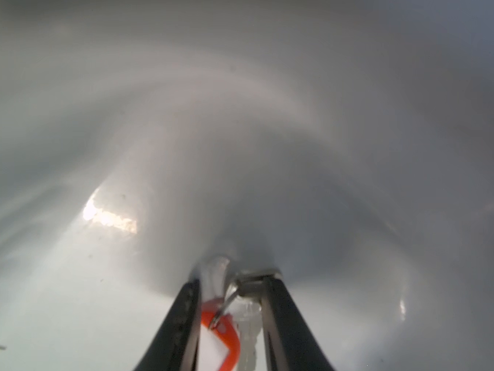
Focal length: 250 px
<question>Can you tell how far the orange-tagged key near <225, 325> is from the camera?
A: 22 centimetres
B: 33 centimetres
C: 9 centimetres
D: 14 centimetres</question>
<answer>C</answer>
